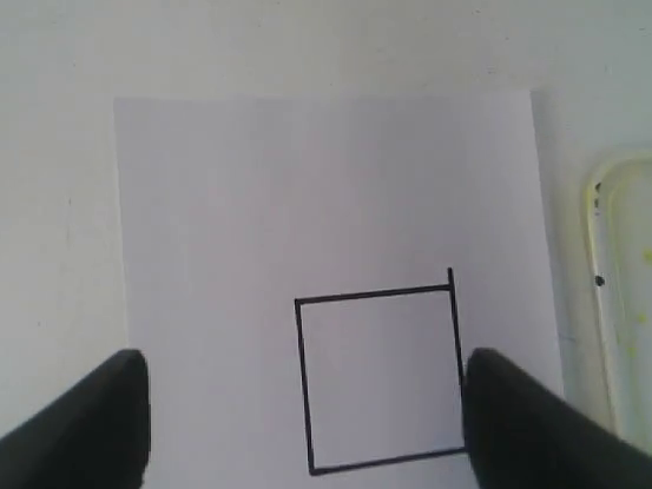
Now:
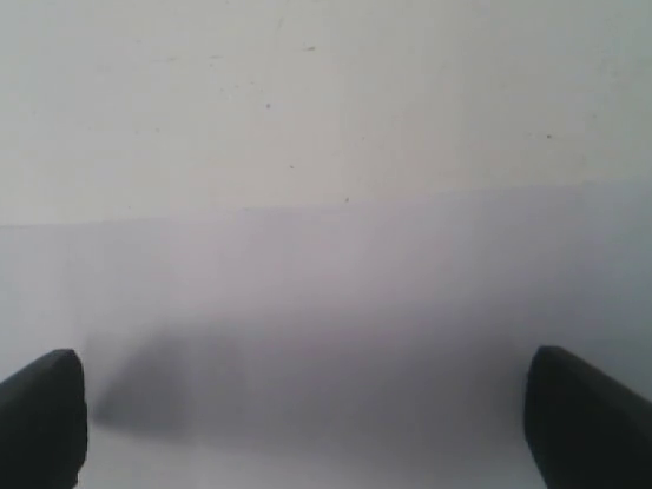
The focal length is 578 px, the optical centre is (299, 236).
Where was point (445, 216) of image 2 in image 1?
[332, 103]
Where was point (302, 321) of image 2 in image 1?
[270, 145]
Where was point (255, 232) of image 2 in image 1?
[248, 107]
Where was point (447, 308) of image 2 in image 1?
[333, 141]
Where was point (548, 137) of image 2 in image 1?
[374, 75]
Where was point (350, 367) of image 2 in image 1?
[292, 164]
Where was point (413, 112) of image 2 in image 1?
[318, 60]
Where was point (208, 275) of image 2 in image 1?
[227, 124]
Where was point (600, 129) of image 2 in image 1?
[394, 73]
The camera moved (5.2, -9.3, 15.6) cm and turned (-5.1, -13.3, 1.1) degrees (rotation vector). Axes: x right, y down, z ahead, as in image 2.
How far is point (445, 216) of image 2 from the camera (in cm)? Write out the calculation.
In image 1: (332, 103)
Lens distortion: small
With the camera's turn undone = (332, 103) rotated by (5.1, 13.3, -1.1) degrees = (470, 38)
Shift in y = 38 - 216 = -178 px
Pixels from centre = 38 - 236 = -198 px
Depth = (focal length * move down - pixels from centre * move ahead) / shift = (578 * (-9.3) - (-198) * 15.6) / (-178) = (-5375.4 - (-3088.8)) / (-178) = -2286.6 / (-178) = 12.8 cm
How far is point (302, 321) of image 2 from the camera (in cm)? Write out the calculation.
In image 1: (270, 145)
Lens distortion: small
With the camera's turn undone = (270, 145) rotated by (5.1, 13.3, -1.1) degrees = (404, 89)
Shift in y = 89 - 321 = -232 px
Pixels from centre = 89 - 236 = -147 px
Depth = (focal length * move down - pixels from centre * move ahead) / shift = (578 * (-9.3) - (-147) * 15.6) / (-232) = (-5375.4 - (-2293.2)) / (-232) = -3082.2 / (-232) = 13.3 cm
